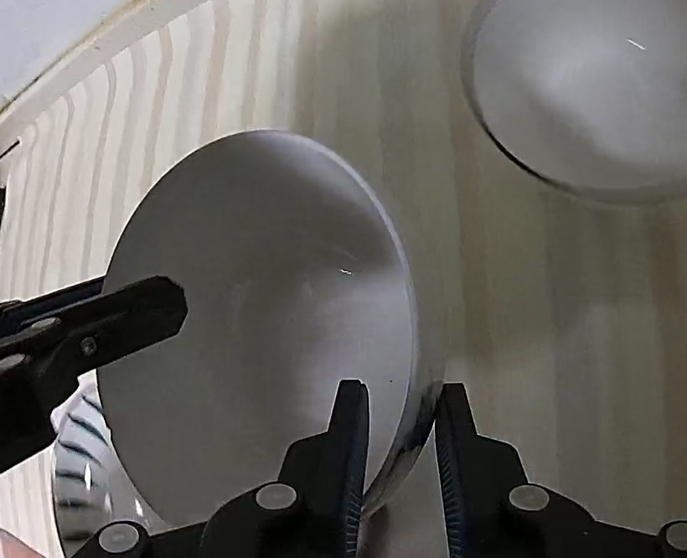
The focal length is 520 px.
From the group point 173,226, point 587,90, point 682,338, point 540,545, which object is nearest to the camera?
point 540,545

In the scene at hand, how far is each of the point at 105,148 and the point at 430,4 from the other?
0.30m

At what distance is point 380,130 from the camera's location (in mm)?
270

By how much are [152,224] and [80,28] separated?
1.191ft

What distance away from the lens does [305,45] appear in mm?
309

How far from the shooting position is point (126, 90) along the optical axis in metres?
0.41

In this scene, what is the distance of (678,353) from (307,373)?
150mm

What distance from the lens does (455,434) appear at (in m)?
0.10

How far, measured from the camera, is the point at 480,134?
0.790 feet

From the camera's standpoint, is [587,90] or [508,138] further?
[587,90]

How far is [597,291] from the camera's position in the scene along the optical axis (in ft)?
0.67

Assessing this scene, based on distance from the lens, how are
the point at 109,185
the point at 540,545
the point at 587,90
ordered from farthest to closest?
1. the point at 109,185
2. the point at 587,90
3. the point at 540,545

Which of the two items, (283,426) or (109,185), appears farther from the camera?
(109,185)

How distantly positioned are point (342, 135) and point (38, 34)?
0.34 meters

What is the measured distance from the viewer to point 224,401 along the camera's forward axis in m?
0.17

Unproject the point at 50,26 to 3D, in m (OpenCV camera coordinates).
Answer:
(-0.276, -0.226, 0.381)

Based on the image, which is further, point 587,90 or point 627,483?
point 587,90

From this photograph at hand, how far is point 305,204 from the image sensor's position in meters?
0.16

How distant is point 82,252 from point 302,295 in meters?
0.31

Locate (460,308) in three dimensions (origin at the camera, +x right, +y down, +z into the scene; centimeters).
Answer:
(5.3, 1.4, 23.4)

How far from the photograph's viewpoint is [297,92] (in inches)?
12.01

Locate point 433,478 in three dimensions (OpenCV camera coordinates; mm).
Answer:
(40, 94, 228)

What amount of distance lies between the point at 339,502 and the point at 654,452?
0.17m
